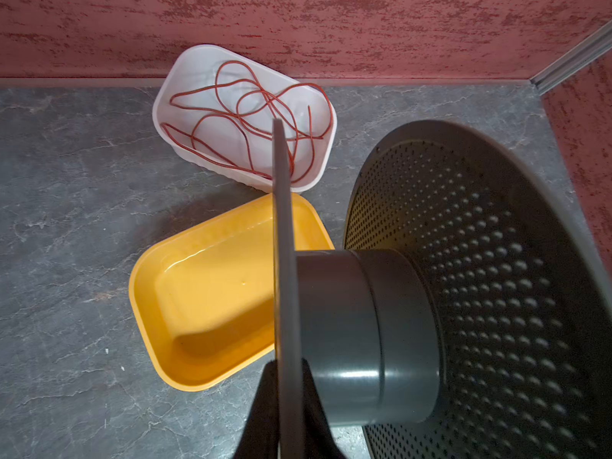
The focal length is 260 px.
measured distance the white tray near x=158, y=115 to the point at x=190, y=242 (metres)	0.166
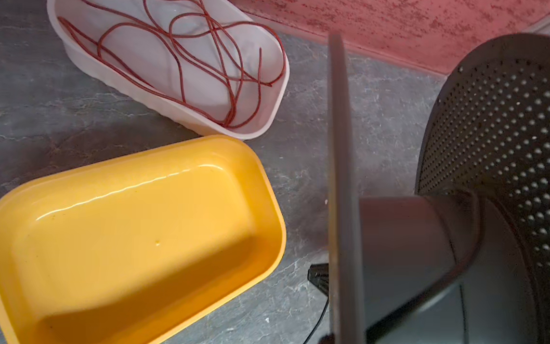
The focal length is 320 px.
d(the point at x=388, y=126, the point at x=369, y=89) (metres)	0.081
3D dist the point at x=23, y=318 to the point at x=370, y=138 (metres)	0.504
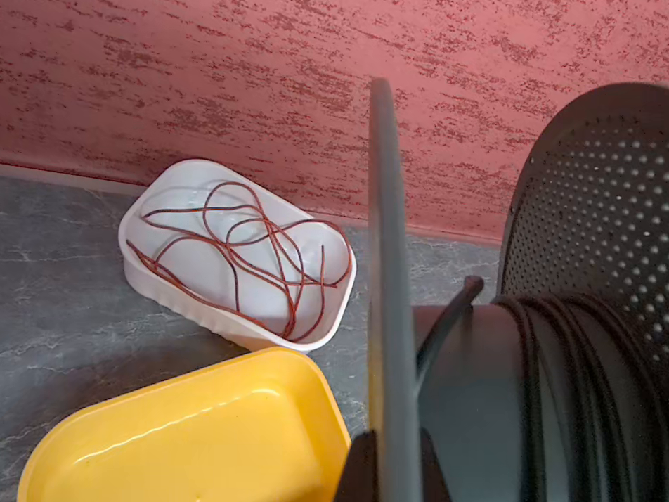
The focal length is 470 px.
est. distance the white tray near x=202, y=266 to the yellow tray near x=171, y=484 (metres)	0.211
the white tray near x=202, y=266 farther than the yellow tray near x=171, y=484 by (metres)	0.120
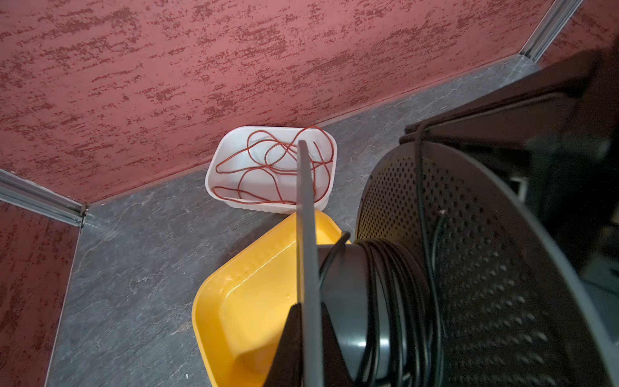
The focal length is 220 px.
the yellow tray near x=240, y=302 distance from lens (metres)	0.367
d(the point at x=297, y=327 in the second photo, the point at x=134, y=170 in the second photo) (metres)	0.275
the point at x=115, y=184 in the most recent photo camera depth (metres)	0.520
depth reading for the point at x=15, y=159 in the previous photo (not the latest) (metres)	0.573
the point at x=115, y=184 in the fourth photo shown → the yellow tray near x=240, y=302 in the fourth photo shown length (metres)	0.422
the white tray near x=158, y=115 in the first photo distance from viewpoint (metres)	0.331
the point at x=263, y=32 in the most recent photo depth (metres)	0.351
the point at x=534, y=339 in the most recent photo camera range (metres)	0.062
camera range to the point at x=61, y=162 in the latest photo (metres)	0.433
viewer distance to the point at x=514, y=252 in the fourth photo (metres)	0.068
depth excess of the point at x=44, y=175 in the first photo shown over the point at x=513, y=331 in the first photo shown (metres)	0.256
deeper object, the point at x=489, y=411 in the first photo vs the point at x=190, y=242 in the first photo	point at x=190, y=242 in the first photo
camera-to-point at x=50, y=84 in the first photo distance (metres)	0.359
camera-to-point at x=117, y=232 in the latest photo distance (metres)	0.470
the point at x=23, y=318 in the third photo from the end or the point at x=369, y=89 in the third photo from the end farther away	point at x=369, y=89 in the third photo from the end
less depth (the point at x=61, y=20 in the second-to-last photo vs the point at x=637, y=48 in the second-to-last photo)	point at x=61, y=20 in the second-to-last photo
